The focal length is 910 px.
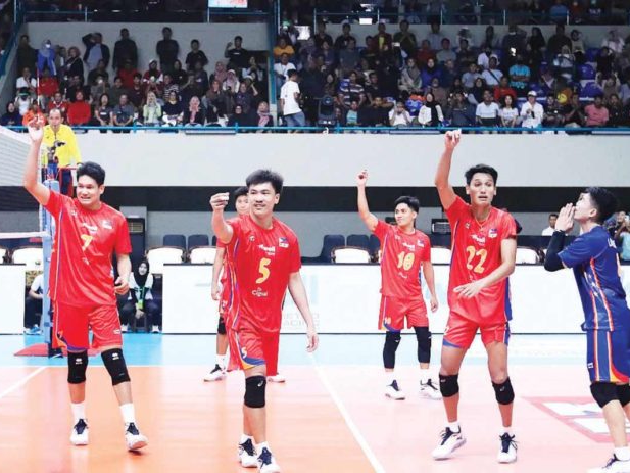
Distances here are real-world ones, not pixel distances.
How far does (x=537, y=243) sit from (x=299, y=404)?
12130 mm

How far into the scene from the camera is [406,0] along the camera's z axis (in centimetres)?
2596

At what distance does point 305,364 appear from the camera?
12877mm

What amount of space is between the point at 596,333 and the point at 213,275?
17.6 ft

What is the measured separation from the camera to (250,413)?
648 cm

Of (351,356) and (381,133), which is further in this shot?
(381,133)

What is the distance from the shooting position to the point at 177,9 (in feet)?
82.0

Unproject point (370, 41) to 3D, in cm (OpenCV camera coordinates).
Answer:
(143, -505, 2366)

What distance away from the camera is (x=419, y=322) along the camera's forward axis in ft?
33.3

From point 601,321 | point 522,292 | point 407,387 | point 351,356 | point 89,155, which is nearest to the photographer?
point 601,321

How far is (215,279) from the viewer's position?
35.4ft

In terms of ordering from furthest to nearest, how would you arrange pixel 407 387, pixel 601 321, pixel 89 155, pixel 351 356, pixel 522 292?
pixel 89 155 > pixel 522 292 > pixel 351 356 > pixel 407 387 > pixel 601 321

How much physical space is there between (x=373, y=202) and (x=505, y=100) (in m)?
4.05

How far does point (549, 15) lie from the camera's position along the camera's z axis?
25.2m

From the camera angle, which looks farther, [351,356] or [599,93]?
[599,93]

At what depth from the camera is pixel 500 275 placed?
685cm

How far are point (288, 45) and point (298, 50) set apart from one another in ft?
1.62

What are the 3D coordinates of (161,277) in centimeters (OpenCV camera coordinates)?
(-303, 81, 1816)

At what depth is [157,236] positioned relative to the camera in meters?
22.9

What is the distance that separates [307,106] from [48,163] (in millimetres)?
10423

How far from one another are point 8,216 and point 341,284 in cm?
950

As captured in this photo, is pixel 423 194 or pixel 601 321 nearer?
pixel 601 321

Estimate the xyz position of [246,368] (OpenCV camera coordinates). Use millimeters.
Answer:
(-487, 938, 6517)
